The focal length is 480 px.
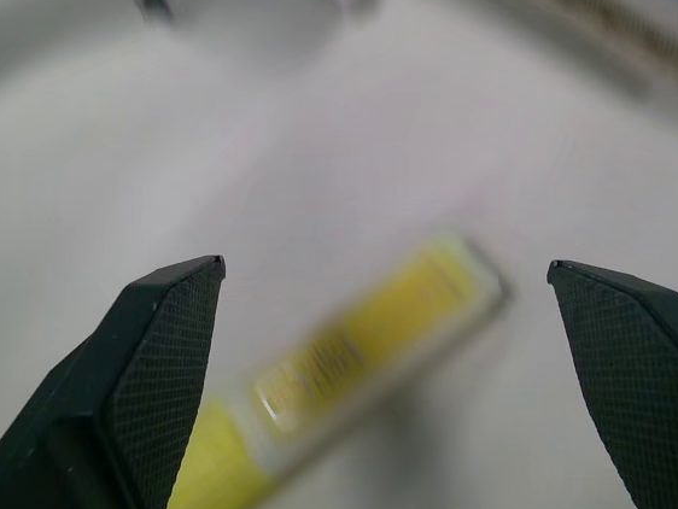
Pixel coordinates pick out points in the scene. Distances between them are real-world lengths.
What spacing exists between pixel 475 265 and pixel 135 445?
0.101 m

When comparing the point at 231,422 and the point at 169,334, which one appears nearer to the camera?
the point at 169,334

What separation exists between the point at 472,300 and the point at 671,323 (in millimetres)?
66

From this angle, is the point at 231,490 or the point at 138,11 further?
the point at 138,11

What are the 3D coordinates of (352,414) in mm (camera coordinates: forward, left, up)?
(129, -4, -43)

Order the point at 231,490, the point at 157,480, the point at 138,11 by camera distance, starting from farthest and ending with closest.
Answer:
1. the point at 138,11
2. the point at 231,490
3. the point at 157,480

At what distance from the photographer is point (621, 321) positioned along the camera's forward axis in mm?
76

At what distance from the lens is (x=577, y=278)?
9.2 cm

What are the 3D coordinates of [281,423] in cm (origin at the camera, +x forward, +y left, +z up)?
(12.6, 1.5, -4.4)

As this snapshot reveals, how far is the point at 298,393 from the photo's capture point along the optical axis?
130mm

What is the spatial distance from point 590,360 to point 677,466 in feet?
0.080

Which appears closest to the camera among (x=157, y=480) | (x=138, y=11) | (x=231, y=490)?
(x=157, y=480)

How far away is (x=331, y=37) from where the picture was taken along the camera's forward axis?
0.184m

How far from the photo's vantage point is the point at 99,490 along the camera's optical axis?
61mm

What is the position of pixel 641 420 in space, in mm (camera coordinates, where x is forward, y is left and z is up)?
(72, -46, -25)

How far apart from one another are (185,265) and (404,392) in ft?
0.233

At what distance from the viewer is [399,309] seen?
0.443 feet

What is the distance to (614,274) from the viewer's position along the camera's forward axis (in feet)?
0.286

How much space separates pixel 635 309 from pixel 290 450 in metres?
0.087

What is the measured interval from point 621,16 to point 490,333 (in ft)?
0.382

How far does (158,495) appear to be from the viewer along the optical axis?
0.070 meters

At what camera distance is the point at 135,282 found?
83 mm
